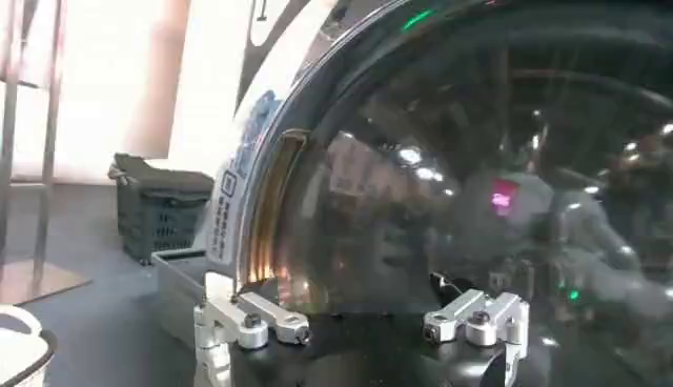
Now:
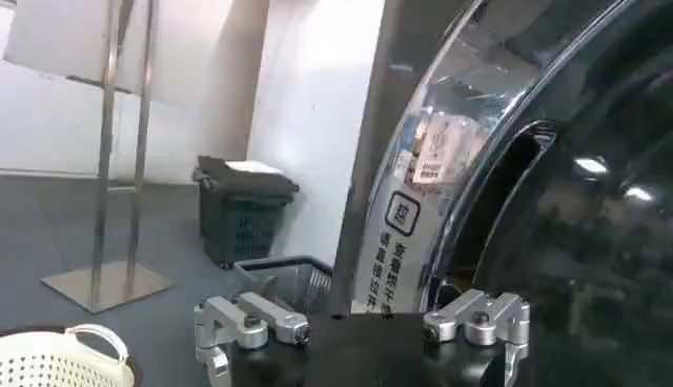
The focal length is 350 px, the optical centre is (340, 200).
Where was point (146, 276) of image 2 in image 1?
[56, 274]
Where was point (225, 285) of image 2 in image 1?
[144, 279]
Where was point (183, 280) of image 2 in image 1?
[99, 276]
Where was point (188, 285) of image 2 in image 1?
[105, 281]
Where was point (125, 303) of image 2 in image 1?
[32, 300]
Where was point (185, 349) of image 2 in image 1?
[101, 338]
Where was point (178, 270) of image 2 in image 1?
[93, 268]
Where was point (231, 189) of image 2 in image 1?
[150, 186]
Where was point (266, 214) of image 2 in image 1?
[186, 210]
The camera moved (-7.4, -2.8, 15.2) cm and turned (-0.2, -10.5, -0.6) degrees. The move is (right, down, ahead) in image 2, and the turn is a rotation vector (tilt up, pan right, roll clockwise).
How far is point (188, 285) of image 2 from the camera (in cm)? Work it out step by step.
Match in image 1: (105, 281)
Lens distortion: small
Without the rotation = (105, 281) rotated by (0.2, 10.5, 0.6) degrees = (188, 270)
Shift in y = 270 − 285 = -15 px
Pixels from centre = 270 − 200 = 70 px
Depth = (focal length × move down − pixels from centre × move ahead) / shift = (350 × (-2.8) − 70 × 15.2) / (-15) = (-980 − 1064) / (-15) = -2044 / (-15) = 136.3 cm
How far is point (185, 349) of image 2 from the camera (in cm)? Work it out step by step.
Match in image 1: (101, 338)
Lens distortion: small
Without the rotation = (101, 338) rotated by (0.2, 10.5, 0.6) degrees = (184, 321)
Shift in y = 321 − 349 = -28 px
Pixels from centre = 321 − 200 = 121 px
Depth = (focal length × move down − pixels from centre × move ahead) / shift = (350 × (-2.8) − 121 × 15.2) / (-28) = (-980 − 1839.2) / (-28) = -2819.2 / (-28) = 100.7 cm
